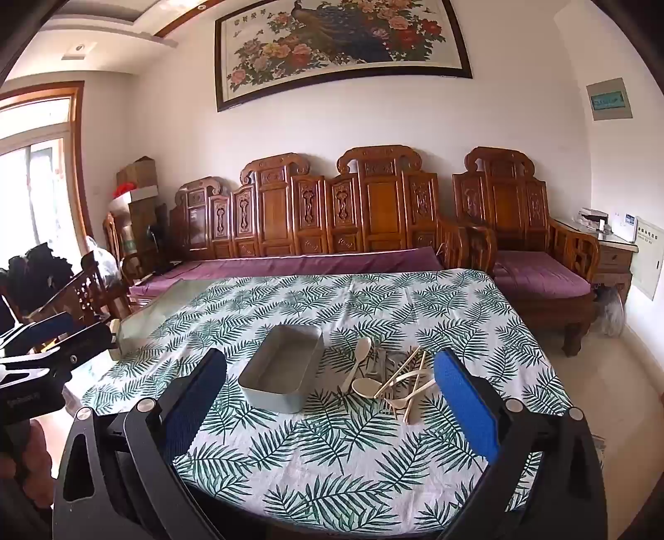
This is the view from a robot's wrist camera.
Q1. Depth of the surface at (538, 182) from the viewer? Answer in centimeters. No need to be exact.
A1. The depth is 116 centimeters.

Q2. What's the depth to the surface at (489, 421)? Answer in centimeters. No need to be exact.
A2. I'd say 6 centimeters.

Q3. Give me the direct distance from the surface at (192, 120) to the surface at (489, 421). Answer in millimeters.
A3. I'd say 2347 millimeters.

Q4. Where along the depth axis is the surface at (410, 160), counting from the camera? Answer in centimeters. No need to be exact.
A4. I'd estimate 137 centimeters.

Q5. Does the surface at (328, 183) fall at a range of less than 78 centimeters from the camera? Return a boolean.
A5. False

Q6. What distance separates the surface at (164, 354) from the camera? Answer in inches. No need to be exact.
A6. The surface at (164, 354) sits about 23 inches away.

